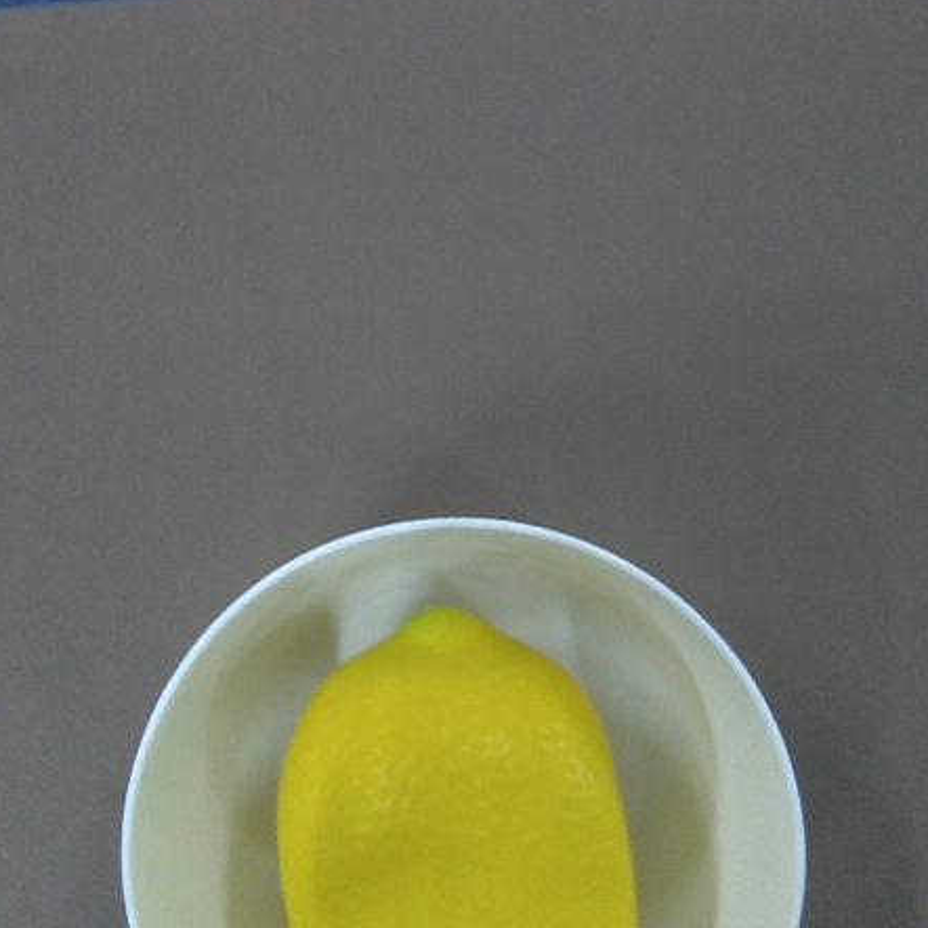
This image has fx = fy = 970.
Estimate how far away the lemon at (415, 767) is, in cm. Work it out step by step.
Physical size ≈ 6.0 cm
Endpoints: (284, 767), (612, 767)
Apparent size = 612 - 284 = 328 px
Depth = focal length · physical size / apparent size = 970 · 6.0 / 328 = 17.7 cm
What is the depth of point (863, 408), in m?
0.216
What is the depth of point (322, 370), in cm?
21.9
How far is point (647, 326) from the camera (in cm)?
21.7
